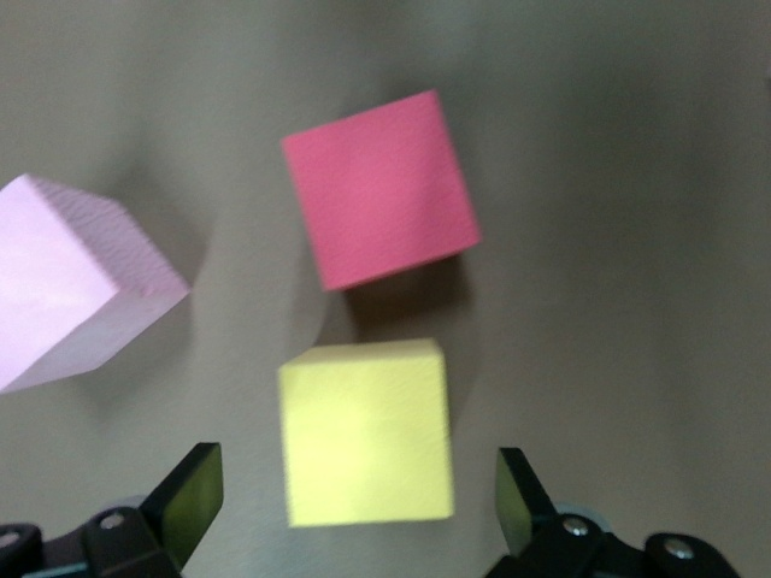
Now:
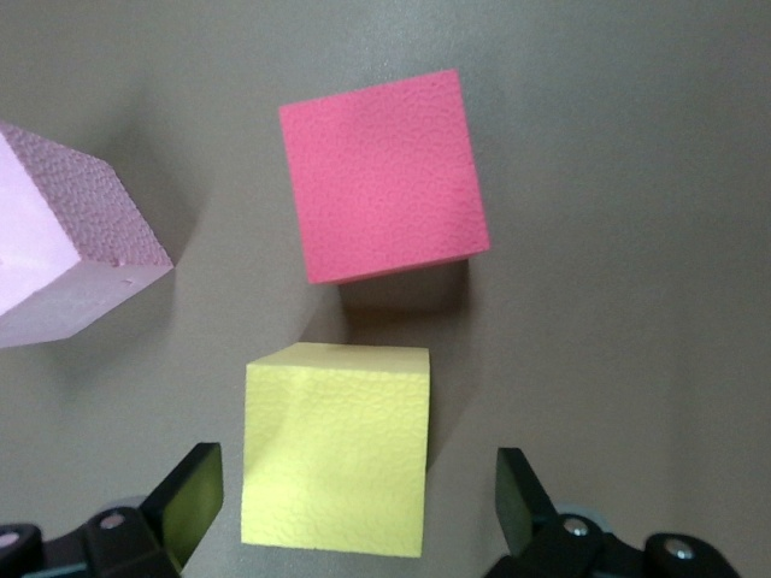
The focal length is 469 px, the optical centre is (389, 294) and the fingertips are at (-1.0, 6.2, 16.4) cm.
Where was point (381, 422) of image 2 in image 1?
[401, 404]
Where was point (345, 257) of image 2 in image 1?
[353, 264]
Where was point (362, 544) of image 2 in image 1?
[398, 514]
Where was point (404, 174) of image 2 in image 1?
[398, 185]
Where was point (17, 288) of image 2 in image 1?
[61, 323]
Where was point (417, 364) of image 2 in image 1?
[426, 350]
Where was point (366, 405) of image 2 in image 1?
[387, 391]
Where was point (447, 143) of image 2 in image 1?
[433, 155]
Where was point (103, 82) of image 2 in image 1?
[104, 129]
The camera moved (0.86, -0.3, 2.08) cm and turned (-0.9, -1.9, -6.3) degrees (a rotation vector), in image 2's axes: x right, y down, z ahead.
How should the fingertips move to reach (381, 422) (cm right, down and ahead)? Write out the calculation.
Match in image 1: (401, 404)
Lens distortion: small
With the camera's turn undone = (401, 404) rotated by (0.9, 1.9, 6.3) degrees = (405, 398)
Shift in x = 405 - 381 = 24 px
Pixels from centre = 405 - 389 = 16 px
Depth = (focal length * move right - pixels from centre * move ahead) / shift = (469 * 0.86 - 16 * 2.08) / 24 = (403.34 - 33.28) / 24 = 370.06 / 24 = 15.4 cm
Right of the camera = (x - centre x) * depth / focal length = (381 - 389) * 15.4 / 469 = -0.3 cm
Down from the camera = (y - centre y) * depth / focal length = (422 - 294) * 15.4 / 469 = 4.2 cm
Offset = (right, down, depth) - fingertips = (-0.3, 4.2, 15.4) - (-1.0, 6.2, 16.4) = (0.7, -2.0, -1.0) cm
Would closing now pinch that exact spot? no
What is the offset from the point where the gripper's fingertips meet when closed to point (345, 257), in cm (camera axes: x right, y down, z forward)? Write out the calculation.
Match in image 1: (353, 264)
Lens distortion: small
With the camera's turn undone = (353, 264) rotated by (0.9, 1.9, 6.3) degrees = (372, 254)
Shift in x = 372 - 345 = 27 px
Pixels from centre = 372 - 389 = -17 px
Depth = (focal length * move right - pixels from centre * move ahead) / shift = (469 * 0.86 - (-17) * 2.08) / 27 = (403.34 - (-35.36)) / 27 = 438.7 / 27 = 16.2 cm
Right of the camera = (x - centre x) * depth / focal length = (345 - 389) * 16.2 / 469 = -1.5 cm
Down from the camera = (y - centre y) * depth / focal length = (257 - 294) * 16.2 / 469 = -1.3 cm
Offset = (right, down, depth) - fingertips = (-1.5, -1.3, 16.2) - (-1.0, 6.2, 16.4) = (-0.5, -7.5, -0.2) cm
Would closing now pinch that exact spot? no
